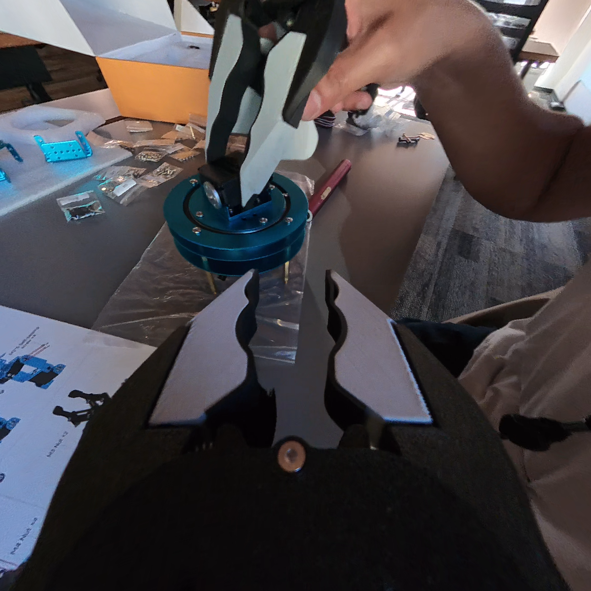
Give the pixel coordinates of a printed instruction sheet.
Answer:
(48,400)

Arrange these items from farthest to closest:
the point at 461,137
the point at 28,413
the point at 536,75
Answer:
the point at 536,75
the point at 461,137
the point at 28,413

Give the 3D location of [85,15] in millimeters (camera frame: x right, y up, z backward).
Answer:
(-450, 599, -530)

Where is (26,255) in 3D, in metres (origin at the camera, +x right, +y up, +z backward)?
(-0.277, 0.041, -0.255)

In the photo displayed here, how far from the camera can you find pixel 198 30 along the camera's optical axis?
2.32 metres

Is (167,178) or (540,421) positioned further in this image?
(167,178)

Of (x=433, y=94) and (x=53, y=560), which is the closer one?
(x=53, y=560)

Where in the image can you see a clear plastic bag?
(166, 297)

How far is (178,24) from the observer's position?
7.135 feet

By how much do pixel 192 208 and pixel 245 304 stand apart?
0.14m

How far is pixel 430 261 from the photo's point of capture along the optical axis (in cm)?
141.8

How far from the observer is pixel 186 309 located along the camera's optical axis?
23.1cm

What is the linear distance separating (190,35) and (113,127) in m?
0.39

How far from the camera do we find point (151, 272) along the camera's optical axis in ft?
0.83

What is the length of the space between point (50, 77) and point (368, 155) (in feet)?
4.20

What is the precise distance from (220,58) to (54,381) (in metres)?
0.26

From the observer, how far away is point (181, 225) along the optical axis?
0.19 m

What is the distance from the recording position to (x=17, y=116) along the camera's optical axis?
40.3 cm

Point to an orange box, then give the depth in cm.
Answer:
[153,86], 43.7 cm

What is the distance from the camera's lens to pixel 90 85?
2.76 metres
